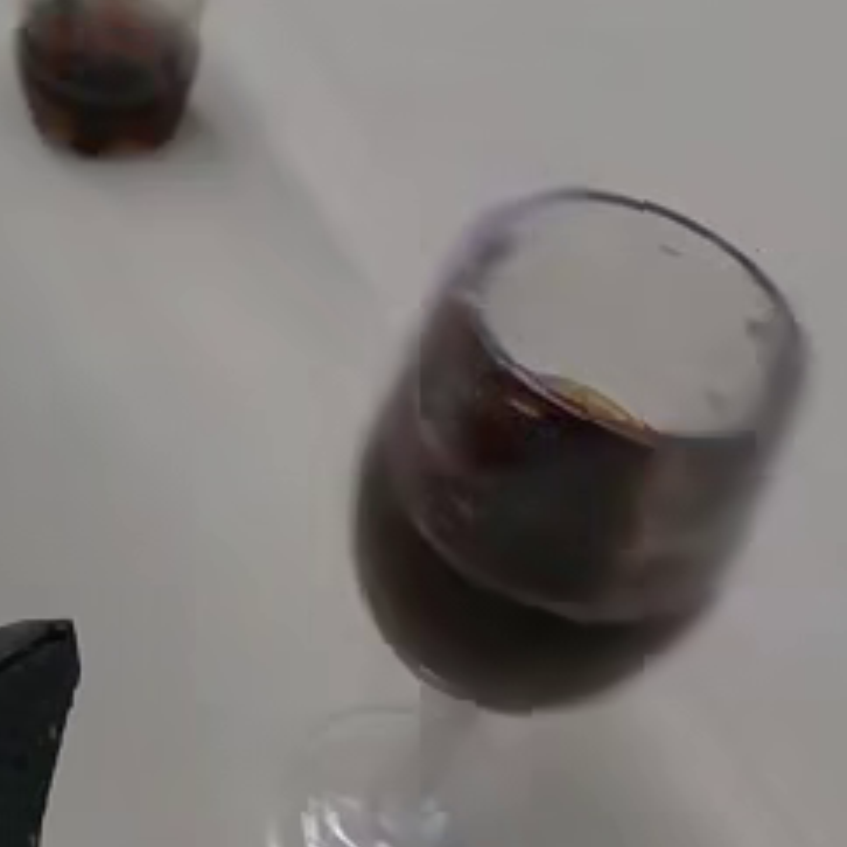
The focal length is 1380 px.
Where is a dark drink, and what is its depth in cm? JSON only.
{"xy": [106, 61], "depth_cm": 45.0}
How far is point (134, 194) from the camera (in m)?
0.471
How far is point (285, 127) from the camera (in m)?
0.510
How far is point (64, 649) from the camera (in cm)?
10.2
